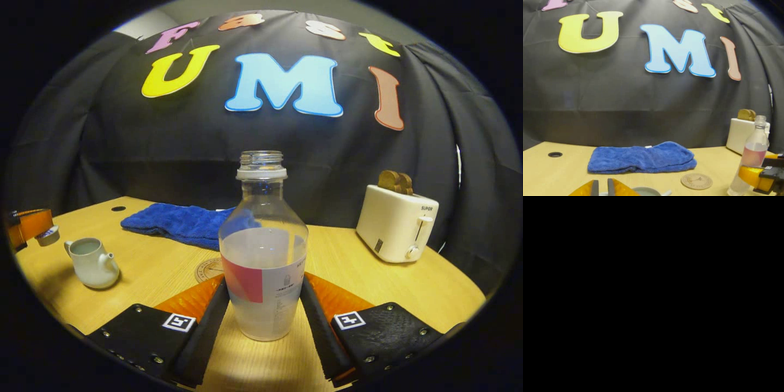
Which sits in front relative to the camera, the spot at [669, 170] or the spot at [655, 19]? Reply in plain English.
Comparing how far the spot at [669, 170] and the spot at [655, 19] are from the camera, the nearer is the spot at [669, 170].

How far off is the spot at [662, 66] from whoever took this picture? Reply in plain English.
From the look of it, the spot at [662, 66] is 66.0cm from the camera.

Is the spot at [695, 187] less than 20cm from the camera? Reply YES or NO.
NO

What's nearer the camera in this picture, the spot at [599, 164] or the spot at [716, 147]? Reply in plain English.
From the camera's viewpoint, the closer of the spot at [599, 164] and the spot at [716, 147] is the spot at [599, 164].

